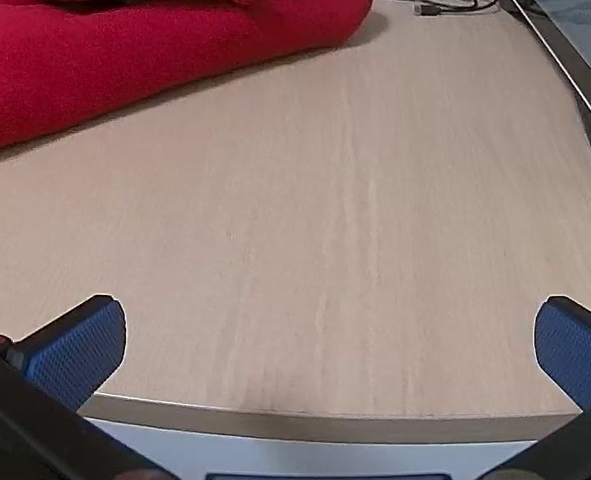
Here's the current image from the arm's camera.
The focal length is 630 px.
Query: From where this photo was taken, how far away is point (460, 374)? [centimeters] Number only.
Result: 23.9
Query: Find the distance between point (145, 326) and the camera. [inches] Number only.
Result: 10.5
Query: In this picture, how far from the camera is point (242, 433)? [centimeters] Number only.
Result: 23.2
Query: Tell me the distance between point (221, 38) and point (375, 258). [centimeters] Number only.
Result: 21.3
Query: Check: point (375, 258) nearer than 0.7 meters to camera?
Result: Yes
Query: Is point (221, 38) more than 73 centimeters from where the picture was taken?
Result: No
